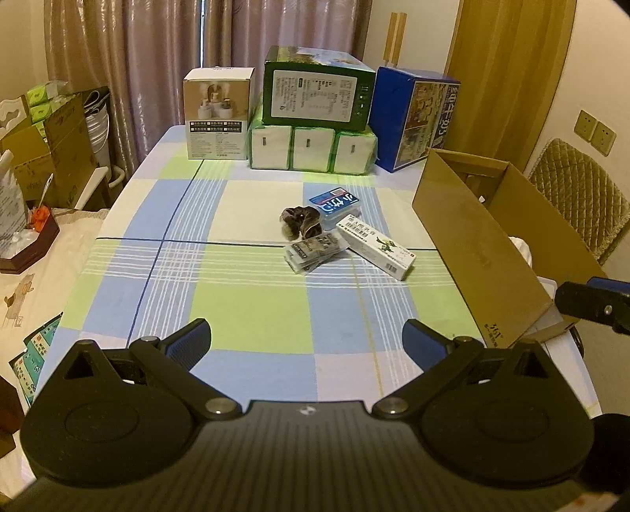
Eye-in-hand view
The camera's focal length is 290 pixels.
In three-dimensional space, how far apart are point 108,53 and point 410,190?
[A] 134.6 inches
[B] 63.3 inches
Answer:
[B] 63.3 inches
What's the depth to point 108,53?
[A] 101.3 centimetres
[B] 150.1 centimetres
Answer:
[A] 101.3 centimetres
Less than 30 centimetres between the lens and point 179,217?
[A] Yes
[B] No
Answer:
[B] No
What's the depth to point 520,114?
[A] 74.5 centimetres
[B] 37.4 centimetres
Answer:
[A] 74.5 centimetres
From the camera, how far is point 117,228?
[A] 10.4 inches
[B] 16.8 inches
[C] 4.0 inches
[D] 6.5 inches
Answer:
[B] 16.8 inches
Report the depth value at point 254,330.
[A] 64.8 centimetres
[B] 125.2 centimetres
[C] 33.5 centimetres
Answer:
[C] 33.5 centimetres
